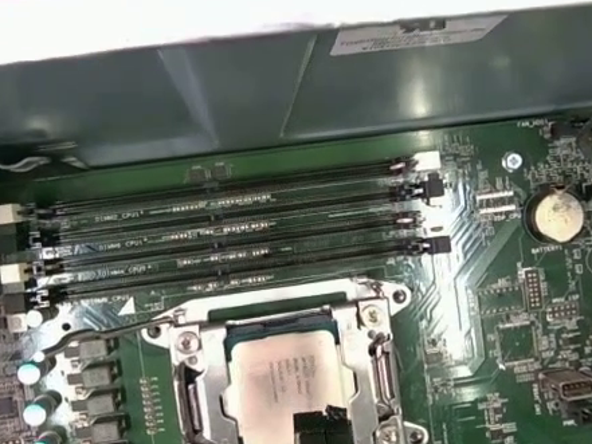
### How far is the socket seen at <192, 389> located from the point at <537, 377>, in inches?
About 5.4 in.

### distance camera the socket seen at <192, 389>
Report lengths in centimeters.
About 19.5 cm from the camera.

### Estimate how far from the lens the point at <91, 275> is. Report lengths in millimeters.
196 mm from the camera.

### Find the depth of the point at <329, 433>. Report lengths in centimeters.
Around 13.9 cm.

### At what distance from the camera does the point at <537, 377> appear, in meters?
Looks like 0.213 m.

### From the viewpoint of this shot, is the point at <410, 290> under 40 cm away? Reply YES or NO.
YES

